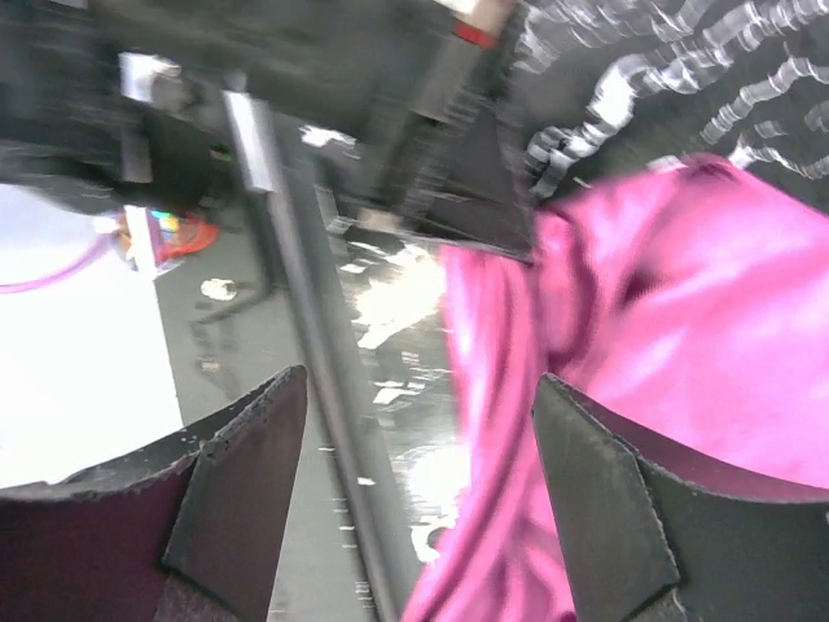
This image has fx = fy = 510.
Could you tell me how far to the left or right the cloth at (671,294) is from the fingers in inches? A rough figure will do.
5 inches to the right.
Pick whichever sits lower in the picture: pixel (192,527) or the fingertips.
In the picture, pixel (192,527) appears lower than the fingertips.
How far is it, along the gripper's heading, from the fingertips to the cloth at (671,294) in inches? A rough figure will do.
3 inches ahead.
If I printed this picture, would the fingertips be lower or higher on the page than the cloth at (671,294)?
The fingertips are lower in the picture.
